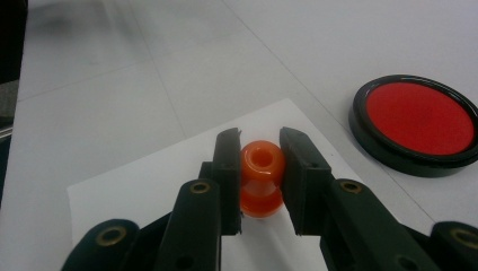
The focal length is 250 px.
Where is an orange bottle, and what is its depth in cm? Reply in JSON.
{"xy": [263, 160], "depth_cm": 9.0}
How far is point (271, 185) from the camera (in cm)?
9.0
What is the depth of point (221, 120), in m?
0.164
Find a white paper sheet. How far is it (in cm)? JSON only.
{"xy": [132, 193], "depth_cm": 13.6}
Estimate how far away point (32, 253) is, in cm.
12.0
